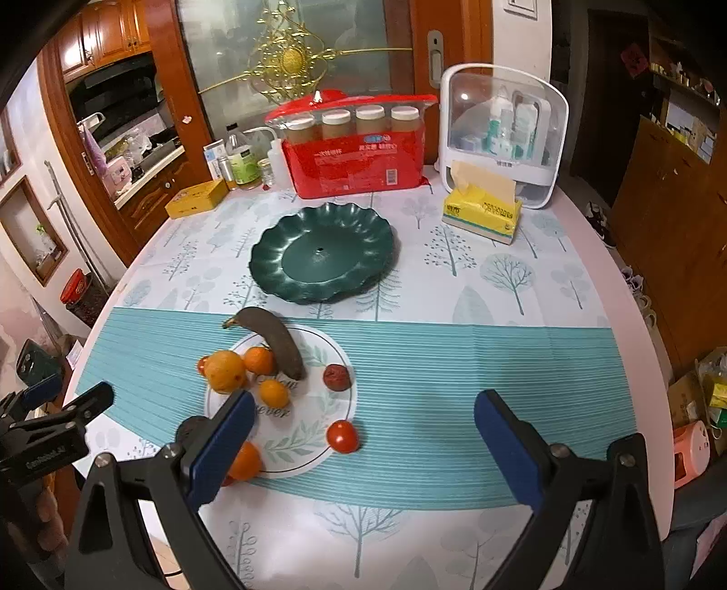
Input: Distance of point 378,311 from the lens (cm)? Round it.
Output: The depth is 38 cm.
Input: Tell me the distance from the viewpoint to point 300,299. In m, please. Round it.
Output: Approximately 0.40 m.
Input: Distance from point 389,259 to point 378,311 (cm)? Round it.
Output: Estimated: 11 cm.
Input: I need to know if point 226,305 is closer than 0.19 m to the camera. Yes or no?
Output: no
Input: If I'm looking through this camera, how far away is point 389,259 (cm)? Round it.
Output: 44 cm, roughly.
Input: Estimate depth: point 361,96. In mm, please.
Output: Somewhere near 413 mm.
